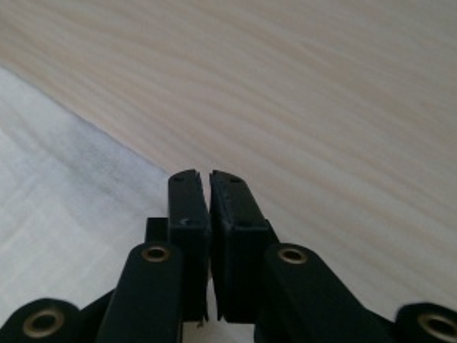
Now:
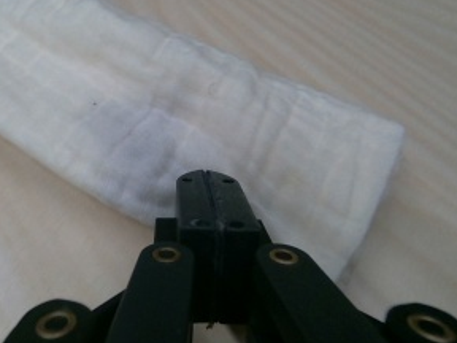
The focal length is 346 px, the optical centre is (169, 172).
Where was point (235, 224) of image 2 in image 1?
on the gripper
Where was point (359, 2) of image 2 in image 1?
[158, 97]
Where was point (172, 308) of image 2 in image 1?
on the gripper
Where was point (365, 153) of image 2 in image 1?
hidden
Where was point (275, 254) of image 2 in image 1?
on the gripper
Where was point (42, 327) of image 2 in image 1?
on the gripper
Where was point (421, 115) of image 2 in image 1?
hidden
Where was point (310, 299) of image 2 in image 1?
on the gripper
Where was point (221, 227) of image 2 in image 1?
on the gripper
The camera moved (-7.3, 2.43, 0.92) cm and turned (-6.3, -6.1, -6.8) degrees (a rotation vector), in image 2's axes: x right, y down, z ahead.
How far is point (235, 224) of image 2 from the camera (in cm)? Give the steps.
Same point in image 1: it moves with the camera, so can't triangulate
Depth by eye ~ 7.6 cm
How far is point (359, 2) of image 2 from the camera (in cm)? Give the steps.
Same point in image 1: (158, 97)
Lens distortion: small
Corrected for the turn = (158, 97) rotated by (6.3, 6.1, 6.8) degrees = (207, 57)
Disparity in x = 207 - 359 = -152 px
Pixels from centre = 207 - 169 = 38 px
Depth = (focal length * move right - pixels from centre * move ahead) / disparity = (346 * (-7.3) - 38 * 0.92) / (-152) = (-2525.8 - 34.96) / (-152) = -2560.76 / (-152) = 16.8 cm
